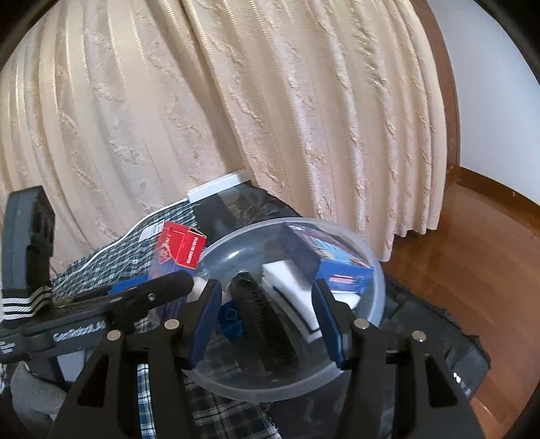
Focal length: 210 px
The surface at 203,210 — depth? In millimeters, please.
Around 488 millimeters
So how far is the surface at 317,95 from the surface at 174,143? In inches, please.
Around 17.8 inches
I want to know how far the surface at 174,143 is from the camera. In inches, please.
Around 19.3 inches
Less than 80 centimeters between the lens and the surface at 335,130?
Yes
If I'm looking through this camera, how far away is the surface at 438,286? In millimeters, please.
Around 788 millimeters
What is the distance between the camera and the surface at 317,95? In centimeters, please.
Around 53.7 centimeters
